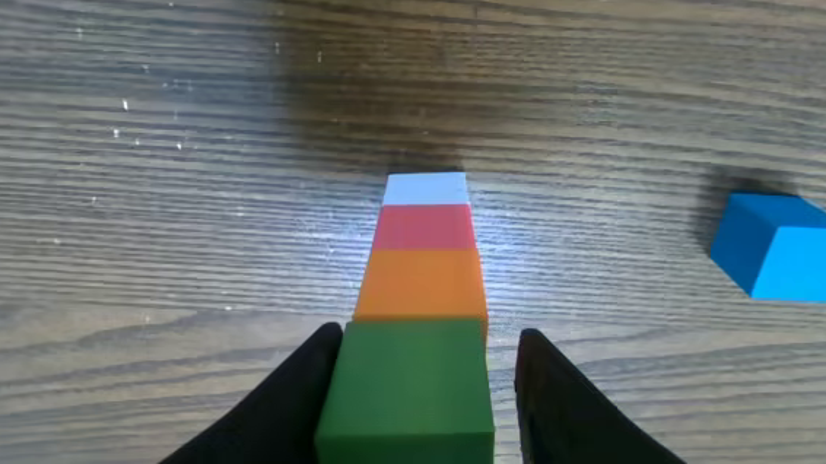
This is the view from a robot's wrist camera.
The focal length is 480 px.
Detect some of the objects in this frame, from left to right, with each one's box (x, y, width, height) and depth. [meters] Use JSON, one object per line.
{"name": "orange block", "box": [353, 250, 134, 83], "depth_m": 0.100}
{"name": "red block", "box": [374, 204, 102, 46], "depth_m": 0.123}
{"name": "light blue block", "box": [384, 172, 84, 34], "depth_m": 0.148}

